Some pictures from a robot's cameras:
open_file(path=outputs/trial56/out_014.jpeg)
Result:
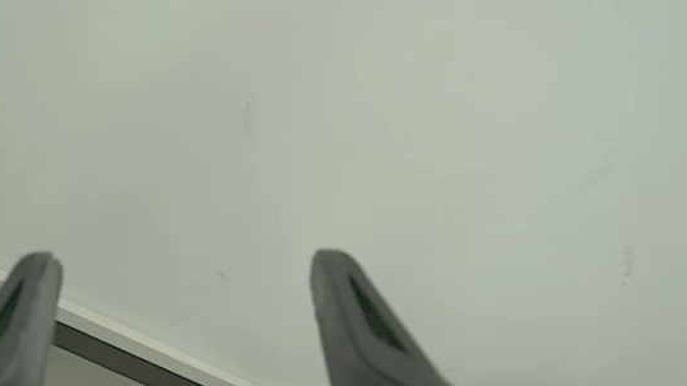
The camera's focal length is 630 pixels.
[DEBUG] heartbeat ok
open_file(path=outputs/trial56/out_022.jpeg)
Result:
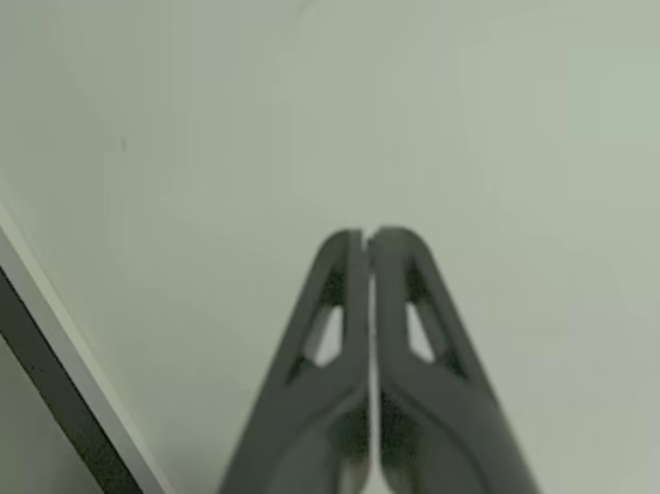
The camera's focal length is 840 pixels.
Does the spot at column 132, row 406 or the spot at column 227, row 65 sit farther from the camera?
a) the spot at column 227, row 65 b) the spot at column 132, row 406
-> b)
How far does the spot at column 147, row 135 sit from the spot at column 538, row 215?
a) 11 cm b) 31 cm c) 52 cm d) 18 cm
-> b)
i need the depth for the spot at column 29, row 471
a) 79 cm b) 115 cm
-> a)
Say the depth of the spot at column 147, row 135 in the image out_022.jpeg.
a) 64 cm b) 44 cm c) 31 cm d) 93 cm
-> a)
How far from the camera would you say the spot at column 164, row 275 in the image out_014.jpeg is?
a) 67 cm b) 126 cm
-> a)
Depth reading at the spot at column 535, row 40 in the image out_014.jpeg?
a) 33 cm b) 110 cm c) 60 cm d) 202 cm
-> c)
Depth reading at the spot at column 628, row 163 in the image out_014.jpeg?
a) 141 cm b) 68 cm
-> b)
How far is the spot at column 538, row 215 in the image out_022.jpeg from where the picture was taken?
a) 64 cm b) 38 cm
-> a)
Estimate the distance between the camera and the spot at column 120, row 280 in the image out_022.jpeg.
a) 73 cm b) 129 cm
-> a)
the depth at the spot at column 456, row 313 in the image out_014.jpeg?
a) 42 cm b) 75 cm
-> b)
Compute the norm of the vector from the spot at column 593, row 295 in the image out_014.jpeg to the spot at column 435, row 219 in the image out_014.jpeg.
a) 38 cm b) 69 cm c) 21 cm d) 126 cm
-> c)
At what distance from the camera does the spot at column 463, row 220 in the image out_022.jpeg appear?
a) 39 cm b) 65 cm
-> b)
